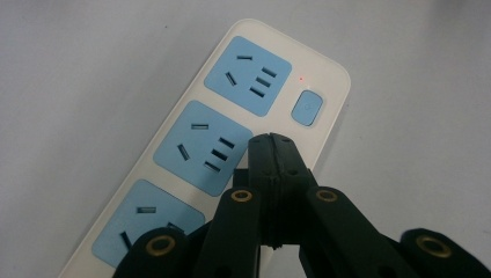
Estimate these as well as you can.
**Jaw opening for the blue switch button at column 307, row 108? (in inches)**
0.4 inches

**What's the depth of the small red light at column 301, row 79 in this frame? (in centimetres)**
12.4 centimetres

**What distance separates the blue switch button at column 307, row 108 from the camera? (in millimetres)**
121 millimetres

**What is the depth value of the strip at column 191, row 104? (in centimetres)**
11.6 centimetres

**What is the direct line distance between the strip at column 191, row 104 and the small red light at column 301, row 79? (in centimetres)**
5.5 centimetres

